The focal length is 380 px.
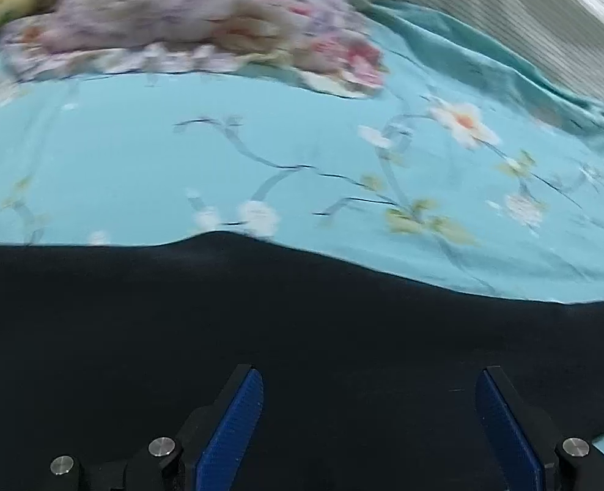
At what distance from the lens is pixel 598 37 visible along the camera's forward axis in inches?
18.99

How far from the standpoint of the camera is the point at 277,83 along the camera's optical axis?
0.381m

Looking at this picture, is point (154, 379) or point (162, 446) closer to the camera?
point (162, 446)

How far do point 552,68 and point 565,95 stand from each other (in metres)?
0.059

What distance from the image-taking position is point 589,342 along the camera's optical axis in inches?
9.35

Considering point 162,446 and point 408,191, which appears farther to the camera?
point 408,191

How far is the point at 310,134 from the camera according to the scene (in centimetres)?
34.2

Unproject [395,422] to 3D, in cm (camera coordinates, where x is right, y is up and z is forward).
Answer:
(4.9, -9.7, 18.5)

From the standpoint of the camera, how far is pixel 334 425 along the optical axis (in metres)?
0.178

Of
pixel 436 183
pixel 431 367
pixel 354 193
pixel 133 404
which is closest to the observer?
pixel 133 404

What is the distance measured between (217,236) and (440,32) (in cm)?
50.3

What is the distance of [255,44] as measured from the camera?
39.1 centimetres

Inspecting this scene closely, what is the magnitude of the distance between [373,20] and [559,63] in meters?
0.383

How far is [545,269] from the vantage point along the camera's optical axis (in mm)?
303

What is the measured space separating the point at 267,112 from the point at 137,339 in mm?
246

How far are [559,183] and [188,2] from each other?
51.1 cm

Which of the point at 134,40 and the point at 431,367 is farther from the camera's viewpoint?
the point at 134,40

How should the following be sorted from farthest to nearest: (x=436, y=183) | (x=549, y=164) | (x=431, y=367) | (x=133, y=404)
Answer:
(x=549, y=164) → (x=436, y=183) → (x=431, y=367) → (x=133, y=404)

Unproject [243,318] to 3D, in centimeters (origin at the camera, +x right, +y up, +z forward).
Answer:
(-3.2, -3.9, 20.1)

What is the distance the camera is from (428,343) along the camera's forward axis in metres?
0.219

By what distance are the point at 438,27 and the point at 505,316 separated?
477 mm

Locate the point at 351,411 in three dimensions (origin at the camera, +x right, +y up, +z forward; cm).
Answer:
(2.4, -8.8, 18.5)

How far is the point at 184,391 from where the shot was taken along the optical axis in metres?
0.171
